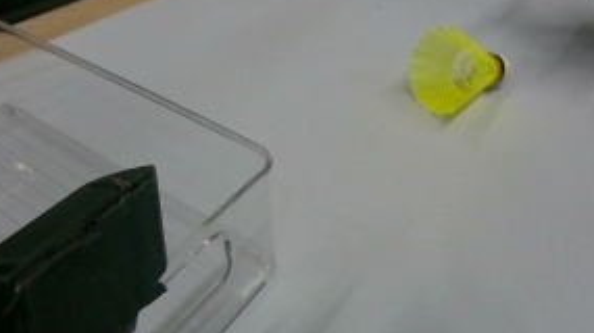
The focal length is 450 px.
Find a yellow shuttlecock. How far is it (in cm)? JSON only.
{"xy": [455, 69], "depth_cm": 34.9}
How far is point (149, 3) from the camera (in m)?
0.45
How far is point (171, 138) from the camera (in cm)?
22.6
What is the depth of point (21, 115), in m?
0.32
